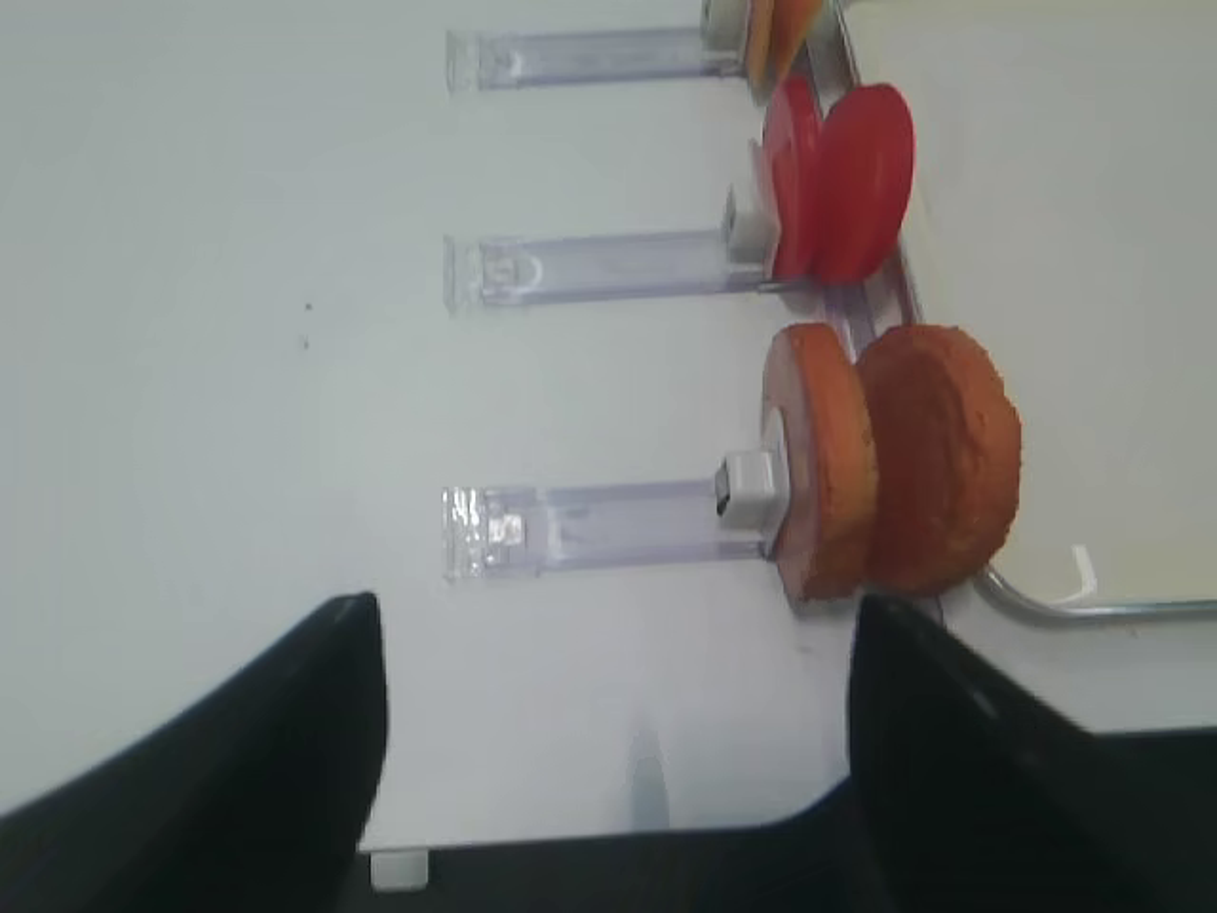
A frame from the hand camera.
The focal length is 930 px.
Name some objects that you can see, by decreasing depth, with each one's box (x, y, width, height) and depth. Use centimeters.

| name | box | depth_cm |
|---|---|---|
| clear plastic rail | [447, 27, 295, 66] | 49.3 |
| brown round disc | [744, 0, 32, 95] | 47.3 |
| white tray | [844, 0, 373, 616] | 44.7 |
| clear plastic rail | [445, 230, 338, 84] | 42.8 |
| white plastic block | [721, 143, 59, 121] | 39.7 |
| red round disc | [763, 76, 57, 204] | 37.4 |
| clear plastic rail | [443, 479, 321, 101] | 36.9 |
| red round disc | [810, 84, 105, 199] | 36.6 |
| white plastic block | [715, 409, 74, 145] | 33.2 |
| brown round disc | [858, 325, 163, 270] | 29.0 |
| brown round disc | [763, 323, 114, 278] | 28.8 |

